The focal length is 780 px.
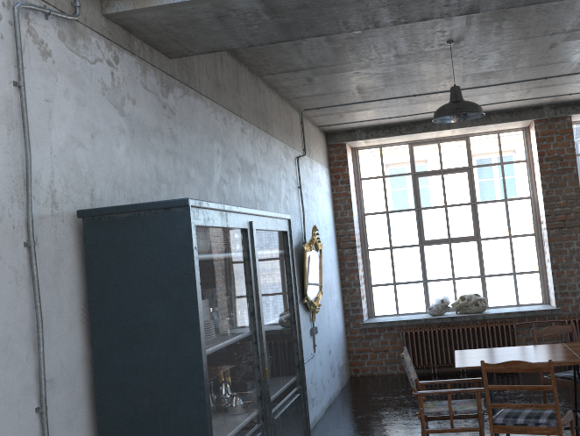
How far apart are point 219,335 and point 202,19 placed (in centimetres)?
188

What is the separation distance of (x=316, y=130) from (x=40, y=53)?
8131 millimetres

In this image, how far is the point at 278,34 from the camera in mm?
5050

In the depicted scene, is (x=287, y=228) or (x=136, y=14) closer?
(x=136, y=14)

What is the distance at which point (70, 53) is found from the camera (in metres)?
3.92

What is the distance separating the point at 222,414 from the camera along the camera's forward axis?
3.93 metres

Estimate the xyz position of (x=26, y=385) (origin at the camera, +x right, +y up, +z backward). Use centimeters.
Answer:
(-109, -69, -324)

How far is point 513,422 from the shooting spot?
6266mm

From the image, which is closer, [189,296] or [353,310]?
[189,296]

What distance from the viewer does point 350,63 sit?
315 inches

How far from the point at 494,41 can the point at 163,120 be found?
395 centimetres

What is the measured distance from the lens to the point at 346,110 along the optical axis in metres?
10.7

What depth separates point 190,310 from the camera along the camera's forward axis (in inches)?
143

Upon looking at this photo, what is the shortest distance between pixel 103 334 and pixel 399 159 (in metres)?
9.86

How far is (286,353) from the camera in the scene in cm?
548

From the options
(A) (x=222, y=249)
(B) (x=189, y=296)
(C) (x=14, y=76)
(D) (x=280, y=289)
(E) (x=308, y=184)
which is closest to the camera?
(C) (x=14, y=76)

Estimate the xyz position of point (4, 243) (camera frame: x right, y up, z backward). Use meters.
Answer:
(-1.16, -0.10, -3.18)

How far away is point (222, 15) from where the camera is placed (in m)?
4.55

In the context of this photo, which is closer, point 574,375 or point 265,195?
point 574,375

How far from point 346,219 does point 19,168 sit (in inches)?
367

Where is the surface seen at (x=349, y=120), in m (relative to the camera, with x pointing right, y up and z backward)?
(0.88, 1.45, -11.51)

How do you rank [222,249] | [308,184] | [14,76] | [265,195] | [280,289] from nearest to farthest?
1. [14,76]
2. [222,249]
3. [280,289]
4. [265,195]
5. [308,184]

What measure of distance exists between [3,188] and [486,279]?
10536mm
